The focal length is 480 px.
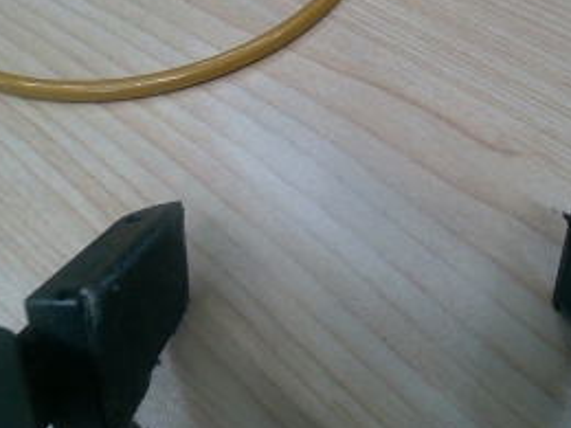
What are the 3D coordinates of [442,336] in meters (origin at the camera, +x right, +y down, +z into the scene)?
(0.033, 0.026, 0.098)

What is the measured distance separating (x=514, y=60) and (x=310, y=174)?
7.1 centimetres

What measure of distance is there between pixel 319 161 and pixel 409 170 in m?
0.023

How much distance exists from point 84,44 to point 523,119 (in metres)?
0.128

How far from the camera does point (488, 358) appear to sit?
9.6 centimetres

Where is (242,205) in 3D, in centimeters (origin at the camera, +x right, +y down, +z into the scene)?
(-1.0, -0.2, 11.6)

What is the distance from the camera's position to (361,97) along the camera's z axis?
13.0 centimetres

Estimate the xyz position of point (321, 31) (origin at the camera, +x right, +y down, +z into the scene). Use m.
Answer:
(0.011, -0.055, 0.142)

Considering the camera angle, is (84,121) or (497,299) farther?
(84,121)

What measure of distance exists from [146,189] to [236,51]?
0.156 feet

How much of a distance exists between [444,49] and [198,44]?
0.238ft

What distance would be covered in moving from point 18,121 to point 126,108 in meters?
0.029

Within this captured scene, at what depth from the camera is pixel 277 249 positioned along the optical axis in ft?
0.363

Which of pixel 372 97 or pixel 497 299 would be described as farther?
pixel 372 97

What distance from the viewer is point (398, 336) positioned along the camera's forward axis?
99 millimetres

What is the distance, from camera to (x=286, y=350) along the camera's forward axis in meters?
0.100

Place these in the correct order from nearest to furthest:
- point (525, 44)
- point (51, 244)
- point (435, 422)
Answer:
point (435, 422) → point (51, 244) → point (525, 44)

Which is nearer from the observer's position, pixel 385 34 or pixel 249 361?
pixel 249 361

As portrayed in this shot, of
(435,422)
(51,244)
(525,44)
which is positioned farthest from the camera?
(525,44)

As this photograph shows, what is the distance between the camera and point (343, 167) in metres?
0.120

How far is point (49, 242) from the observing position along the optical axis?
0.115 metres

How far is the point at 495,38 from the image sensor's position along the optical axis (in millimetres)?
138

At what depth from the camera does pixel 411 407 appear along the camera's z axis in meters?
0.093
